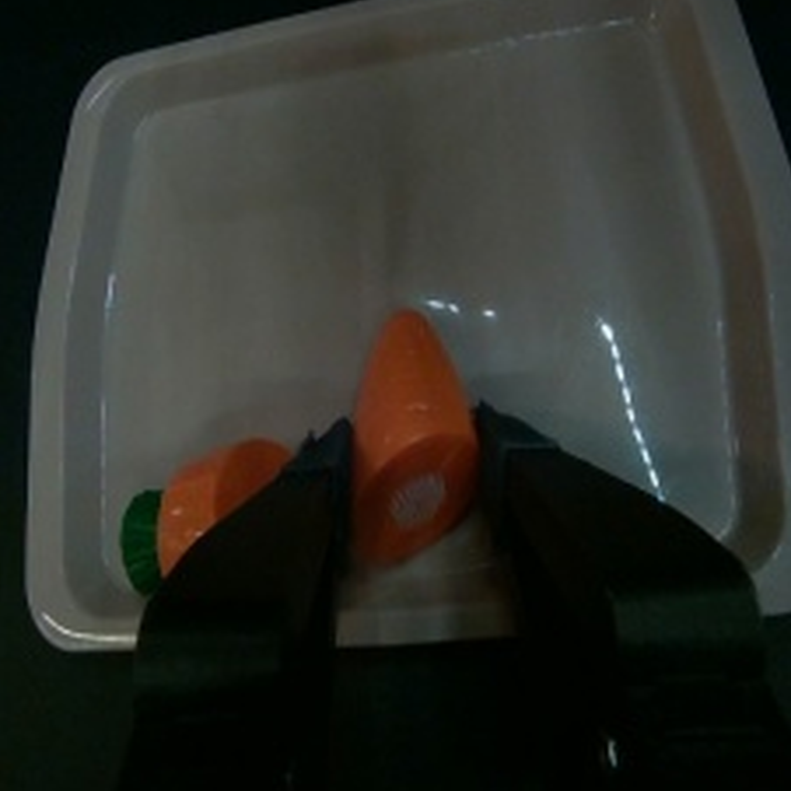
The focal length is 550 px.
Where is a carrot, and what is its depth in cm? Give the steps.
Location: (414, 435)
Edge pixels: (355, 437), (474, 437)
Size in the image = 474 − 355 = 119 px
Physical size ≈ 2.8 cm
Depth = focal length × physical size ÷ size in the image = 550 × 2.8 ÷ 119 = 12.9 cm
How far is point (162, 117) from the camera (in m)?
0.196
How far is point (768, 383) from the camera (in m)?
0.135
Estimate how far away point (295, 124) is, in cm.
18.7
